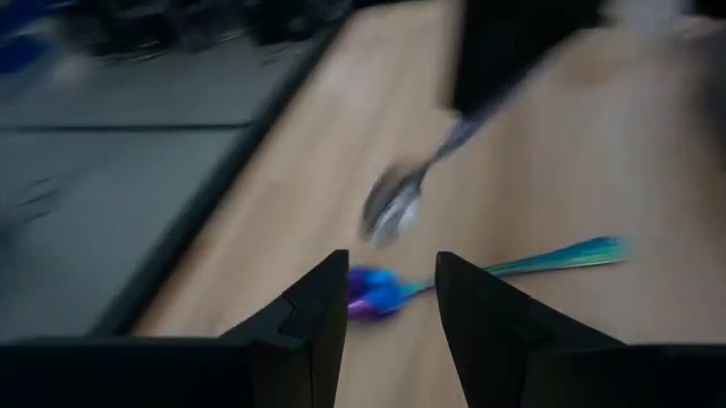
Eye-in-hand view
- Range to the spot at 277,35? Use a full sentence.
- Looking through the camera, the spot at 277,35 is about 283 cm away.
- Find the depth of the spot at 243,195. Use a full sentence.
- The range from the camera to the spot at 243,195 is 36 cm.
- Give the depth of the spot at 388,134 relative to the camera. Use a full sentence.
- The spot at 388,134 has a depth from the camera of 37 cm.
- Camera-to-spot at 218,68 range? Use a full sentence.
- The camera depth at the spot at 218,68 is 286 cm.
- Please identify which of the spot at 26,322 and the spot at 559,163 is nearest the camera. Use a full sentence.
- Looking at the spot at 26,322 and the spot at 559,163, the camera sits closer to the spot at 559,163.
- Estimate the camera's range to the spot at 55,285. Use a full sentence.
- The spot at 55,285 is at a depth of 167 cm.
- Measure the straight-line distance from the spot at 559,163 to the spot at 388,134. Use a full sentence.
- The segment joining the spot at 559,163 and the spot at 388,134 has a length of 16 cm.
